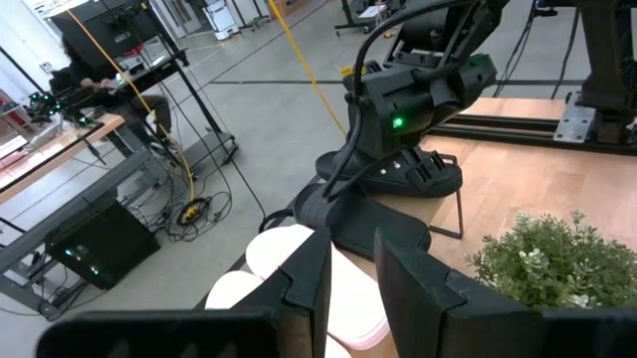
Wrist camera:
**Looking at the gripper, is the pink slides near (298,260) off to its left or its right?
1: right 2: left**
2

